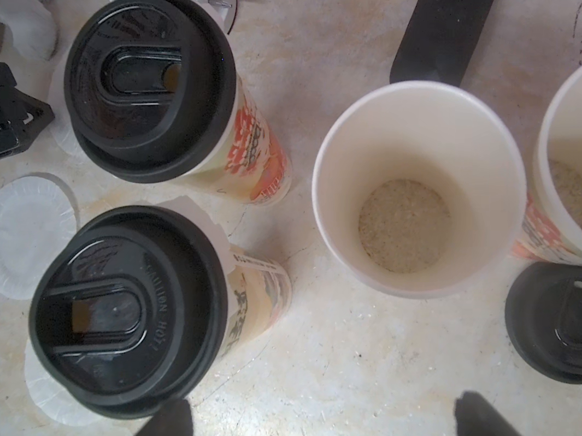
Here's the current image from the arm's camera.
Find the distance between point <93, 247> and the camera. Report lengths in cm.
Answer:
around 17.0 centimeters
I want the one farther from the camera, point <231, 117> or point <310, 123>.
Answer:
point <310, 123>
Report the depth difference of point <431, 360> with respect to point <226, 139>. Report lengths in cm.
Answer:
around 9.5 centimeters
What depth would a depth sensor at the camera report for point <368, 134>? Report lengths in cm.
Answer:
around 19.2 centimeters
Can you estimate how far point <231, 117> is from point <93, 247>? Report lengths in cm.
Answer:
around 8.7 centimeters
Say how far point <431, 360> is from point <383, 384>. Report lengths in cm.
Answer:
around 4.5 centimeters
How far is point <383, 384> from me, looking through this camera? Report lengths in cm.
Answer:
around 30.4 centimeters
